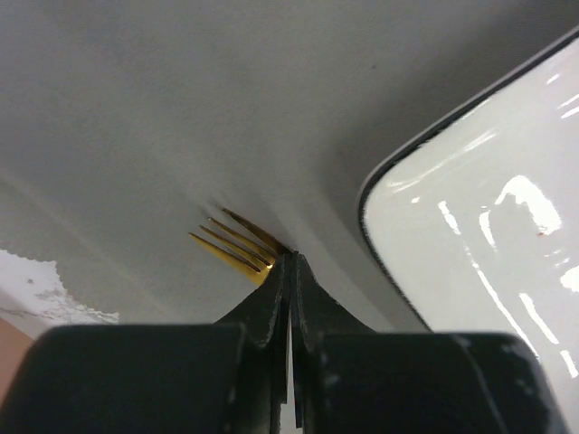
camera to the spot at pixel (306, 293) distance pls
99 mm

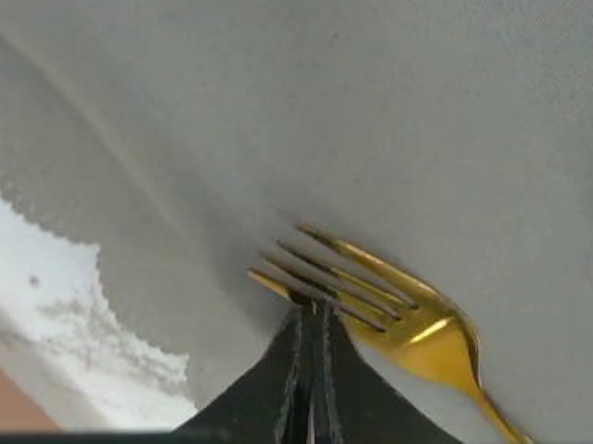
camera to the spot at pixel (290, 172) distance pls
142 mm

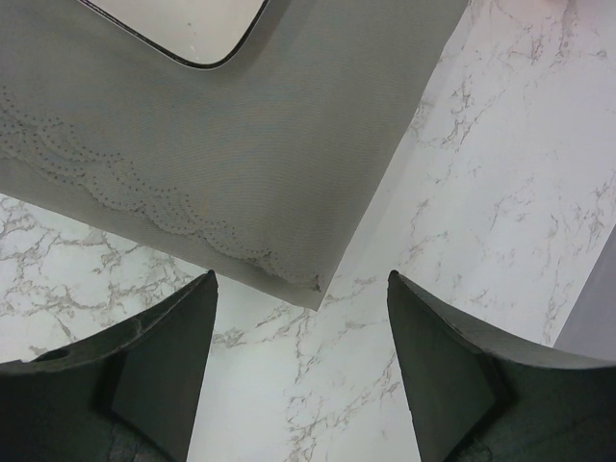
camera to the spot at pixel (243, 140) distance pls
223 mm

